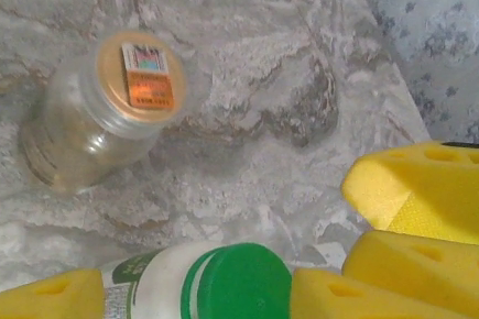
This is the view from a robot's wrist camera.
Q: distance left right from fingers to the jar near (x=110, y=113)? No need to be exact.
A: left by 3cm
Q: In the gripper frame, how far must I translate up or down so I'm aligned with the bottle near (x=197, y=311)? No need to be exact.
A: down by 3cm
